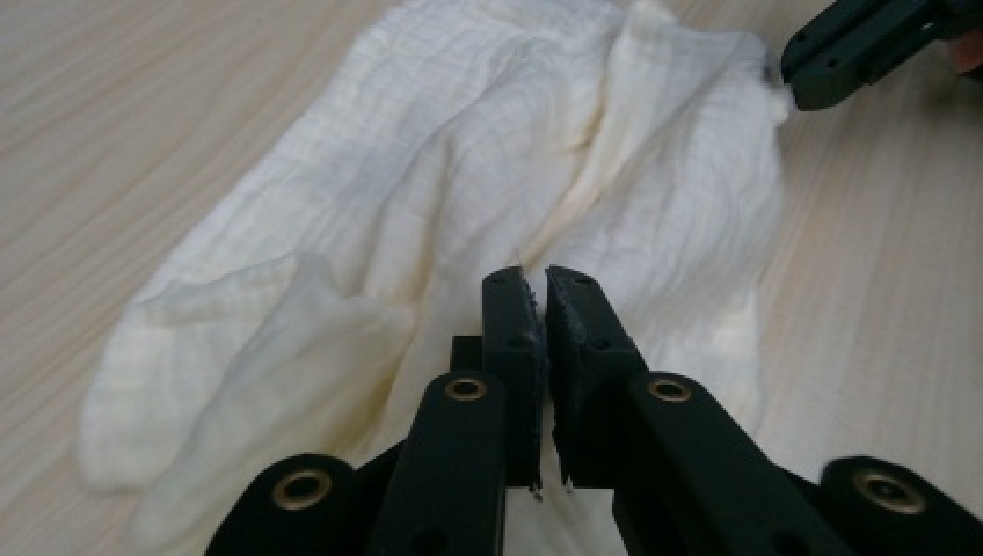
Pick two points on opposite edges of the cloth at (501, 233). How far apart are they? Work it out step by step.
Physical size ≈ 21.3 cm
Edge pixels: (124, 317), (778, 172)
Size in the image = √((778 − 124)² + (317 − 172)²) = 670 px
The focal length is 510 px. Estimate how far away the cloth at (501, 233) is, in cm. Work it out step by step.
Distance = focal length × physical size / size in the image = 510 × 21.3 / 670 = 16.2 cm
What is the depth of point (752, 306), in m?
0.169
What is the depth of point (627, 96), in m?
0.202
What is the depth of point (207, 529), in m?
0.101
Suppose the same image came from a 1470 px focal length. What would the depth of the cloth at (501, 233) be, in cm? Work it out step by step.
Distance = focal length × physical size / size in the image = 1470 × 21.3 / 670 = 46.7 cm
